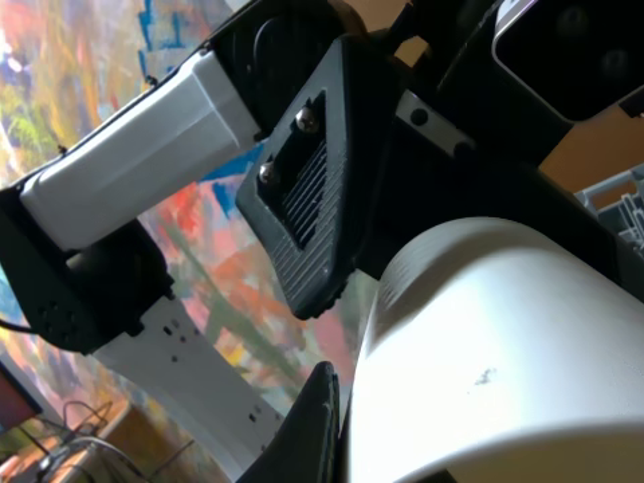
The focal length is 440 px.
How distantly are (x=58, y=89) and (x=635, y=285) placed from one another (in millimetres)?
1207

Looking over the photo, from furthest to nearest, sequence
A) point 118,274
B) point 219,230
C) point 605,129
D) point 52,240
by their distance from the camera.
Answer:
1. point 219,230
2. point 605,129
3. point 118,274
4. point 52,240

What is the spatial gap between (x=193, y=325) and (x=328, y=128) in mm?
303

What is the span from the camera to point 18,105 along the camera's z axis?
3.621ft

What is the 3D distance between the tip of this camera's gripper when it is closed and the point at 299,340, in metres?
1.051

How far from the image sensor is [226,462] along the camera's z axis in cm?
37.2

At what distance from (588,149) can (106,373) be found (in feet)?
5.116

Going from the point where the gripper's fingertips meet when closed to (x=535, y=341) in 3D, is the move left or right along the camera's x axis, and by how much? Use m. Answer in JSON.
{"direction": "right", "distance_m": 0.029}

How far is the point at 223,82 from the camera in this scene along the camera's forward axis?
22.8 cm

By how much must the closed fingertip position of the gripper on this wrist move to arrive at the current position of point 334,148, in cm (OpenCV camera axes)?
(-0.2, -5.7, 1.0)

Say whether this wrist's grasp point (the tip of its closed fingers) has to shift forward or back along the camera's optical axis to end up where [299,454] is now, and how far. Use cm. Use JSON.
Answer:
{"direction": "back", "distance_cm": 3.1}

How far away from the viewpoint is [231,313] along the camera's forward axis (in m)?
1.157

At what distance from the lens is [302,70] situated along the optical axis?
208mm

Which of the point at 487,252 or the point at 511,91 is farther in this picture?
the point at 511,91

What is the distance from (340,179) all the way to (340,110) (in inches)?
0.88

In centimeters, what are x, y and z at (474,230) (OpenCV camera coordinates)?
(4.2, -0.3, 11.8)

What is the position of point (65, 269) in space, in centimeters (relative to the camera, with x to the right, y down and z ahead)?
(-17.5, 1.9, 30.5)

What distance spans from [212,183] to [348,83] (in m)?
0.914

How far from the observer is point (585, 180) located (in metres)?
0.711

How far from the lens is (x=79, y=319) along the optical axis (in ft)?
1.029

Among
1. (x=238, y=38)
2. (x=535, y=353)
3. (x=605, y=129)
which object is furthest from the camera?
(x=605, y=129)

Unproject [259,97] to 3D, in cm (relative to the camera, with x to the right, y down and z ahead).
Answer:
(-3.2, -7.4, 22.5)

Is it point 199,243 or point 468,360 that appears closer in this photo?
point 468,360

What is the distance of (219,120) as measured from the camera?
0.241 m

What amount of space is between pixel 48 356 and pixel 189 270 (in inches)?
33.64

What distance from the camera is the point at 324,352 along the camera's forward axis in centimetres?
111.3

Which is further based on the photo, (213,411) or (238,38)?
(213,411)
